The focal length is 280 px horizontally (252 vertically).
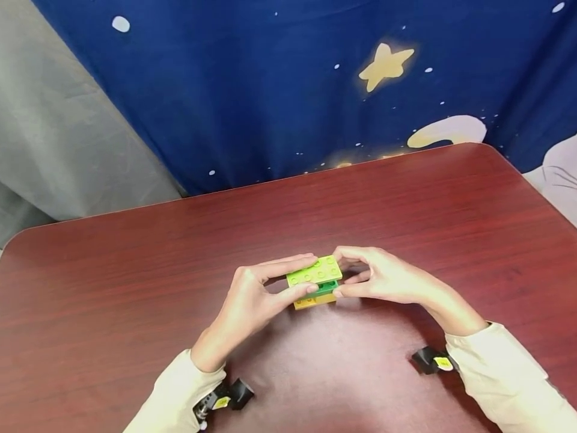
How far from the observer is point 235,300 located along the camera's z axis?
11.91 inches

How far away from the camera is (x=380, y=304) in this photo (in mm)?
426

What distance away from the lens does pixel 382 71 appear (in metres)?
0.42

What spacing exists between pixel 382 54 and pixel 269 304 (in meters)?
0.39

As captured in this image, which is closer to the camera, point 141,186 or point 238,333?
point 238,333

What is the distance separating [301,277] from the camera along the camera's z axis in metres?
0.34

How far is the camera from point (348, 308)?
0.42m

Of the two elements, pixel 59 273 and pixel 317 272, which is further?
pixel 59 273

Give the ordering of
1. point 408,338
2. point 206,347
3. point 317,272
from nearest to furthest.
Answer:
point 206,347, point 317,272, point 408,338

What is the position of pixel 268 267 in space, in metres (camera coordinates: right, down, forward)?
(-0.023, 0.063, 0.315)

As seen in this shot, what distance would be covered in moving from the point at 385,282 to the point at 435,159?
0.36 m

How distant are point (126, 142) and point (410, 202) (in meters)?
0.49

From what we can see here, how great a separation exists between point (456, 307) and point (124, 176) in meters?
0.52

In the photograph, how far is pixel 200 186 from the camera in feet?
1.82

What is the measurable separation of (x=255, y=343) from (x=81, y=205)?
0.45 meters

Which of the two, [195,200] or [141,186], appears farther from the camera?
[195,200]

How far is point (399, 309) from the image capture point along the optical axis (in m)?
0.42

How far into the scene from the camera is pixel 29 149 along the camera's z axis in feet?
1.35

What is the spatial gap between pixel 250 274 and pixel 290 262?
4.9cm

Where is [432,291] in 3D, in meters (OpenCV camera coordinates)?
(0.157, 0.091, 0.325)

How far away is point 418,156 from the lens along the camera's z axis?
59.1 cm

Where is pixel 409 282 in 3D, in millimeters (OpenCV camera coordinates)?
(136, 83, 333)

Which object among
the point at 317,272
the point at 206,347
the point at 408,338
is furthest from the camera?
the point at 408,338
